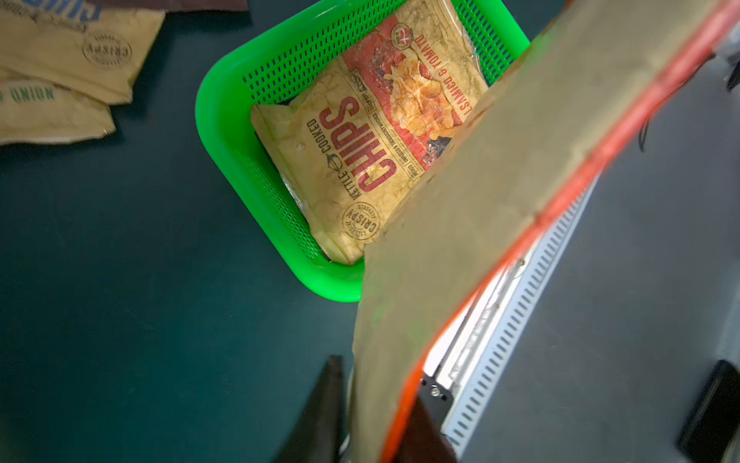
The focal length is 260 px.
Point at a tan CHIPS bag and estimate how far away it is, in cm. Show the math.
Location: (358, 137)
Endpoints: (292, 192), (477, 65)
Size in the image = √((477 − 292)² + (192 − 65)²) = 224 px
True size ≈ 27.9 cm
Depth = focal length × true size / size in the image = 260 × 27.9 / 224 = 32.4 cm
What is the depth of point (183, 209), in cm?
31.6
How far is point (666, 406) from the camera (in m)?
0.415
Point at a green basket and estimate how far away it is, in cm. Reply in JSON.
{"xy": [273, 66], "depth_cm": 27.3}
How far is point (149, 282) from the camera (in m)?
0.303
